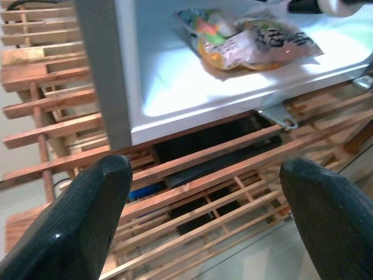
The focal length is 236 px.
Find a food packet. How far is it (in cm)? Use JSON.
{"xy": [251, 43], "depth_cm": 25.6}
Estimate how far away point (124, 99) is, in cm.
18.2
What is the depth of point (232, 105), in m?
0.26
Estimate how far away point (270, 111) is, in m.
0.29
